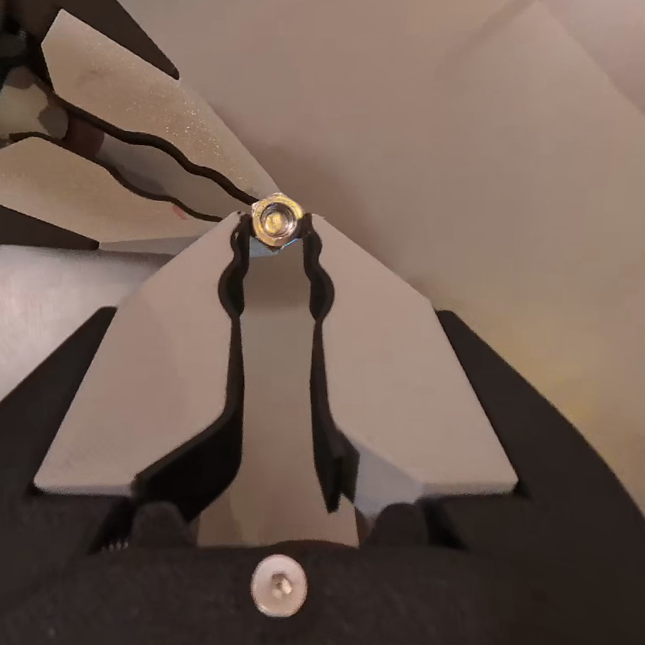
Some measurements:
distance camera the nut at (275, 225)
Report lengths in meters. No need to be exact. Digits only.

0.15

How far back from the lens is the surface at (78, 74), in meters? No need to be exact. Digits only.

0.13

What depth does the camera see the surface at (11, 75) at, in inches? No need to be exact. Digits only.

5

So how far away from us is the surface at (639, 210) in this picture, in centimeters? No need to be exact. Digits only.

26

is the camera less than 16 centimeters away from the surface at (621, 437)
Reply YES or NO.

NO

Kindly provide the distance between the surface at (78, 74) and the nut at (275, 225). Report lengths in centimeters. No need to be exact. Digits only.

8

